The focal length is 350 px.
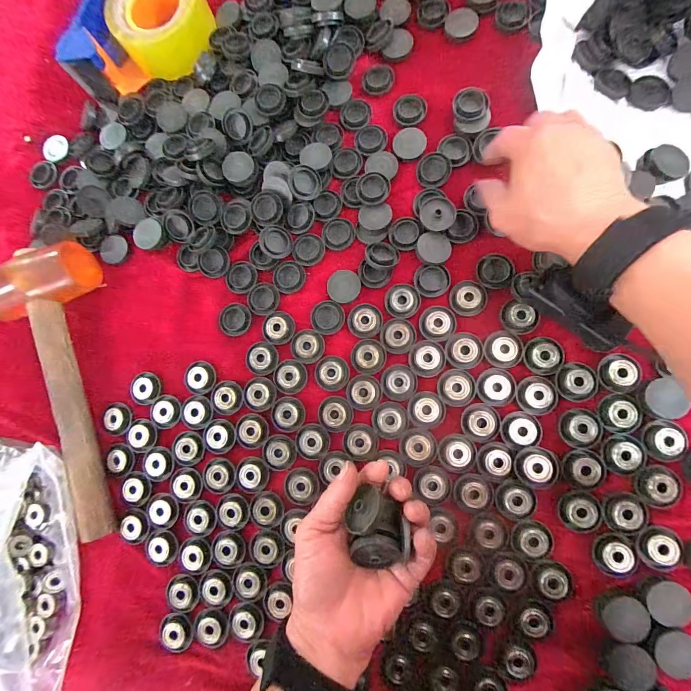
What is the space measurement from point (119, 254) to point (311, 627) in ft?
1.284

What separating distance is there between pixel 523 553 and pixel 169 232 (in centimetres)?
44.7

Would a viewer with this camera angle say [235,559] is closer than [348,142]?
Yes

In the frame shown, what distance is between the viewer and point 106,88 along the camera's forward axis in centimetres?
39.6

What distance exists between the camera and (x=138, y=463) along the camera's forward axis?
35.4cm

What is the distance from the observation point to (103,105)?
0.399 meters

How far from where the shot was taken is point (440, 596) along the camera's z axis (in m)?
0.298

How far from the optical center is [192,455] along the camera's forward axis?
0.346m

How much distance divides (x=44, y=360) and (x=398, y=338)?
35.7 centimetres

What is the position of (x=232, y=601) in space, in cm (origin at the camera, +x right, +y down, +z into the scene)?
(-10.4, 23.7, 32.4)

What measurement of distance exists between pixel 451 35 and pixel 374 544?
0.477 metres

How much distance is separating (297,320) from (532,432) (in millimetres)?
234

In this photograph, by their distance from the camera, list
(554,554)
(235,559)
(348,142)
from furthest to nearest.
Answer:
1. (348,142)
2. (235,559)
3. (554,554)

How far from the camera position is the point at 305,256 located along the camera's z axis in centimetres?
35.1

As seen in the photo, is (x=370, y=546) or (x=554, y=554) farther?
(x=554, y=554)

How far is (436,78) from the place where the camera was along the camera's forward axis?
357mm

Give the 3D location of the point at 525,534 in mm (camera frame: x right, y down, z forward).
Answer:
(151, 158, 293)

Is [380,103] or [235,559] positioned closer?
[235,559]

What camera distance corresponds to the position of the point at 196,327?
1.215 feet

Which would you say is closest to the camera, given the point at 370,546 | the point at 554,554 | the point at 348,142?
the point at 370,546

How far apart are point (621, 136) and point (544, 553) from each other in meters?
0.376

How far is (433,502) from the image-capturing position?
0.307 metres

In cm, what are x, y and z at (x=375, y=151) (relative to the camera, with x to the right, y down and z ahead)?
(3.0, -19.7, 35.5)
